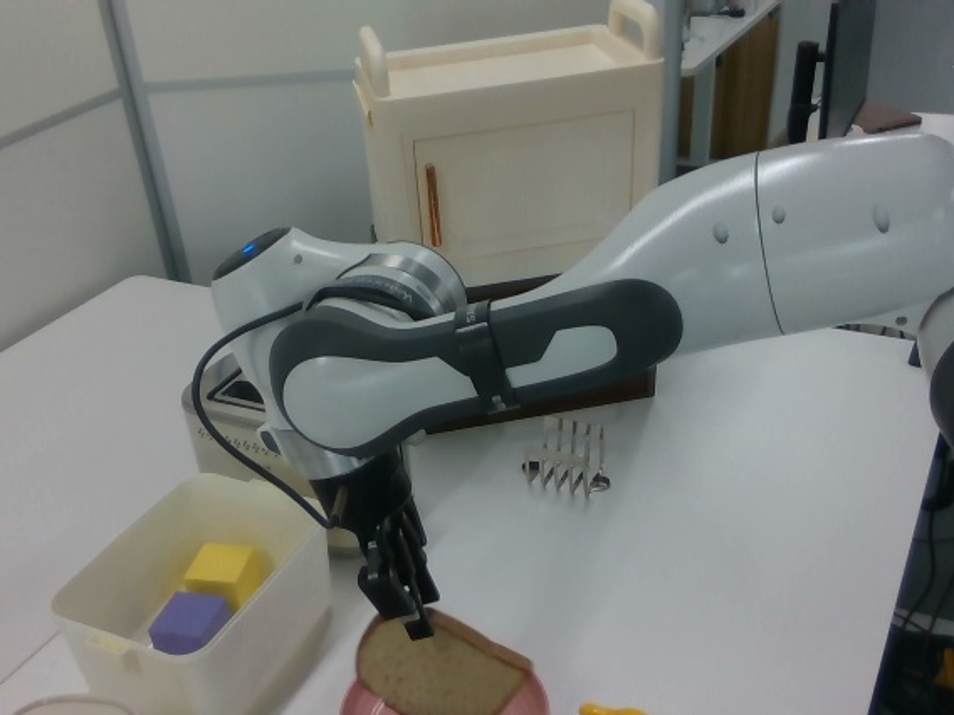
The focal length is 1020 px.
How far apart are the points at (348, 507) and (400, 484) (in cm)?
4.5
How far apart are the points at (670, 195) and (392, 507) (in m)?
0.332
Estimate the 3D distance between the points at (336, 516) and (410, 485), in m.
0.064
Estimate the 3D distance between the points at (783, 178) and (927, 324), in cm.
12.1
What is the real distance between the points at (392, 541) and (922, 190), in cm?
46.1
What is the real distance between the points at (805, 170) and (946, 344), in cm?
12.1
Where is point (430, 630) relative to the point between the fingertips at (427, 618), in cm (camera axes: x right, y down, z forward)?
0.3, 0.4, -2.8
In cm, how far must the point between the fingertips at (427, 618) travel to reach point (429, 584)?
2.9
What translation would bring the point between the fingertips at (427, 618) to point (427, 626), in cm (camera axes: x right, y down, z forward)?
0.0, 0.1, -2.9
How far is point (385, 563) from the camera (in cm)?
82.4
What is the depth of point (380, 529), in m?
0.809
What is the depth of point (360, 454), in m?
0.654
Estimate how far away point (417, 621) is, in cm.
84.6
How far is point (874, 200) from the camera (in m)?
0.541
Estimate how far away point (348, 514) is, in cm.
79.6
